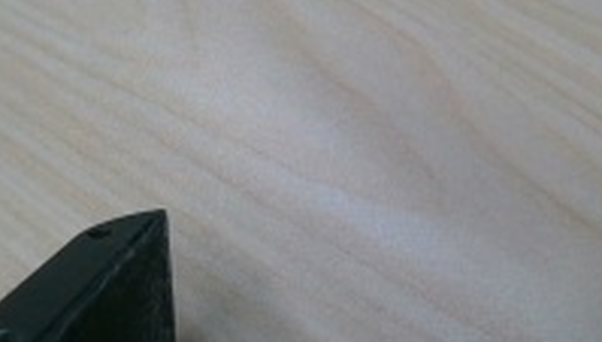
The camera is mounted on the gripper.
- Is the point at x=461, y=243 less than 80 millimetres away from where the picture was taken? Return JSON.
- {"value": false}
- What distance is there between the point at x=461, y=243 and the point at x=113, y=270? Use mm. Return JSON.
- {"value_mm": 59}
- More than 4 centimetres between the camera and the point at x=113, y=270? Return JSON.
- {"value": true}
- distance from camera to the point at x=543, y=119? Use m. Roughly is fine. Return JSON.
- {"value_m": 0.12}
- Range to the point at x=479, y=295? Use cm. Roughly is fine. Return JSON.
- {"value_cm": 10}
